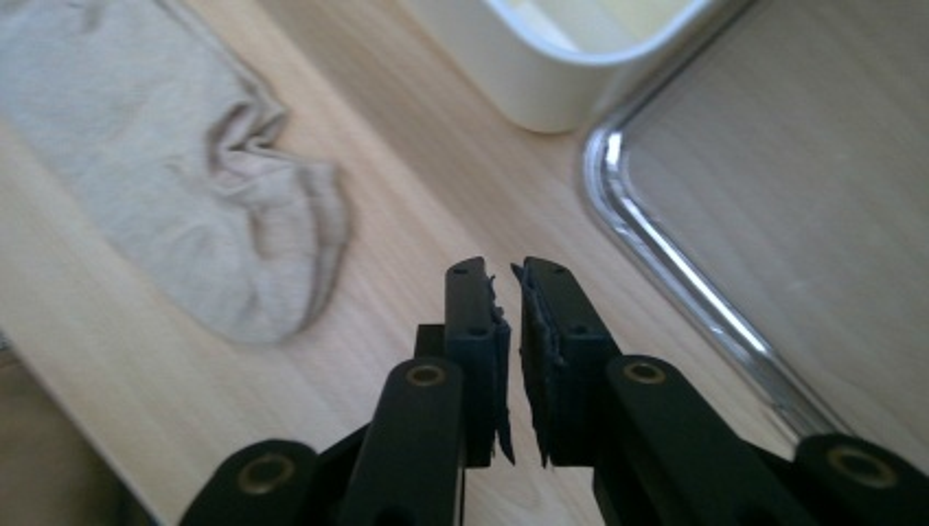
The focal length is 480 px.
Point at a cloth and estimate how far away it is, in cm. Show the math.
Location: (145, 115)
Endpoints: (92, 216), (252, 77)
Size in the image = sqrt((252 - 92)**2 + (216 - 77)**2) = 212 px
Actual size ~ 8.8 cm
Depth = focal length * actual size / size in the image = 480 * 8.8 / 212 = 19.9 cm
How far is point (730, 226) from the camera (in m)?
0.19
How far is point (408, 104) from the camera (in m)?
0.20
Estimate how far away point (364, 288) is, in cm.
19.3
